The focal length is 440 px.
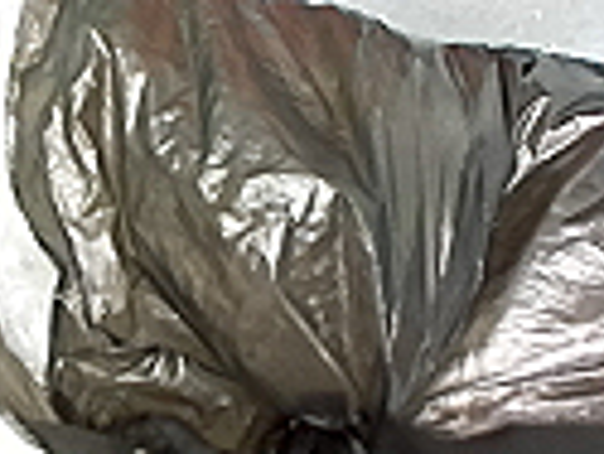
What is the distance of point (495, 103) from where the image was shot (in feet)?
0.46

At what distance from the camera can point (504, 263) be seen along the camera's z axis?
0.422 feet

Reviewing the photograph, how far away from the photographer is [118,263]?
0.452ft

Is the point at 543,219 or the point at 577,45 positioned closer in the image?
the point at 543,219

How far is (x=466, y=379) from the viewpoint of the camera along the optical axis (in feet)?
0.41

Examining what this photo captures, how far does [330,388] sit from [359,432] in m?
0.01

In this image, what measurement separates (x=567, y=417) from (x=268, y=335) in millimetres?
82

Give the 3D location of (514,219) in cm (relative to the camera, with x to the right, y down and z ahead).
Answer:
(6.1, -0.2, 13.3)

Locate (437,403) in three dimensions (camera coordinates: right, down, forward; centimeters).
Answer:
(3.7, 4.8, 12.4)

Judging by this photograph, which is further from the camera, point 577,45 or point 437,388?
point 577,45

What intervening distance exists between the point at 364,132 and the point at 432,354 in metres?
0.07

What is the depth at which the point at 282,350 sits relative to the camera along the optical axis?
0.12 metres

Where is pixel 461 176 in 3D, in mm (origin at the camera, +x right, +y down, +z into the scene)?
(45, -15, 130)

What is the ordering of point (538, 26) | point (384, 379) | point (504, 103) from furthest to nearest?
point (538, 26), point (504, 103), point (384, 379)

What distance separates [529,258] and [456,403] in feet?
0.15

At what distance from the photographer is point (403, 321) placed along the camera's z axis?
0.392 ft

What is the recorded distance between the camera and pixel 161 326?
5.41 inches

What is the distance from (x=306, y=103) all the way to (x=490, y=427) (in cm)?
10.4

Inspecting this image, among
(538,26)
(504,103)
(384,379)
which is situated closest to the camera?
(384,379)

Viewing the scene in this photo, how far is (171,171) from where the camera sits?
131 millimetres

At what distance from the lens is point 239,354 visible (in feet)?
0.42

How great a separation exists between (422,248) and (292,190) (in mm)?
39
